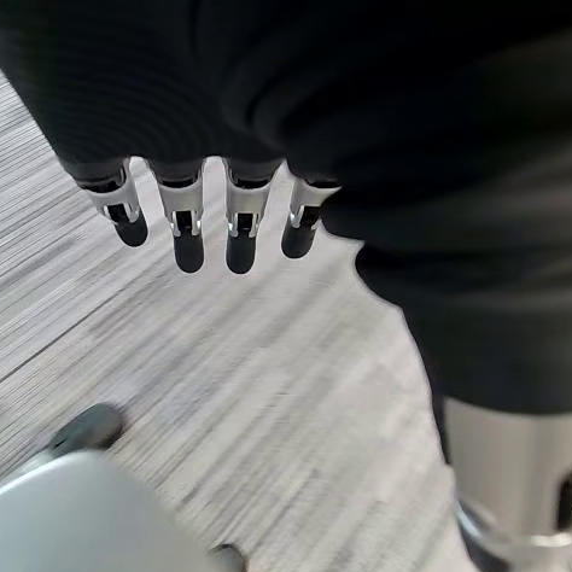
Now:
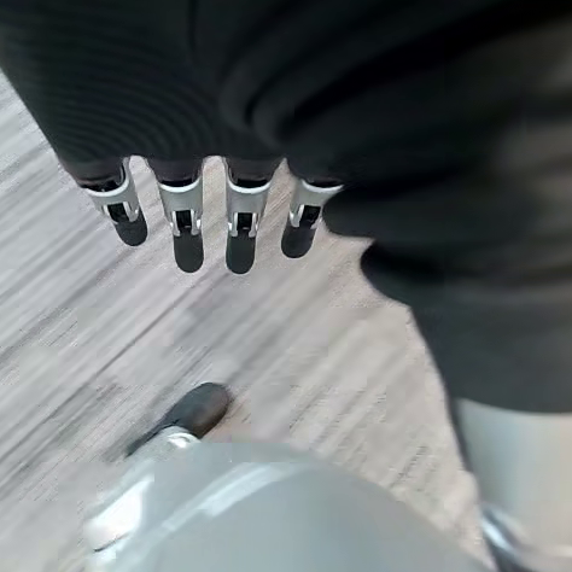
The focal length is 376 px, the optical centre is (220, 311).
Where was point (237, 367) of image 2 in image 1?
[137, 390]
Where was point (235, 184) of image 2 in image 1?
on the gripper
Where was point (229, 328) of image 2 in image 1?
[132, 351]
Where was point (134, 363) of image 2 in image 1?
[24, 384]
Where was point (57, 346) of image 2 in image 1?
out of view
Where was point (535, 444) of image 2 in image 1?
moved
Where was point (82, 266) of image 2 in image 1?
out of view
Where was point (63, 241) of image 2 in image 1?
out of view
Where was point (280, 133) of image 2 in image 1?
on the gripper
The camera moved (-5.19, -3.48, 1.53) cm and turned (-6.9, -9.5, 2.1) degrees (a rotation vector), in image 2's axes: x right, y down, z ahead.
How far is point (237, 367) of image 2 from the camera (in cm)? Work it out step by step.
In image 1: (137, 390)
Lens distortion: small
With the camera's turn undone = (137, 390) rotated by (6.9, 9.5, -2.1) degrees = (204, 344)
Disparity in x = 204 - 237 = -33 px
Pixels from centre = 204 - 220 = -16 px
Depth = (focal length * move right - pixels from centre * move ahead) / disparity = (376 * (-5.19) - (-16) * 1.53) / (-33) = (-1951.44 - (-24.48)) / (-33) = -1926.96 / (-33) = 58.4 cm
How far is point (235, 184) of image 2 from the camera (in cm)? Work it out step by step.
In image 1: it moves with the camera, so can't triangulate
Estimated depth ~ 14.1 cm
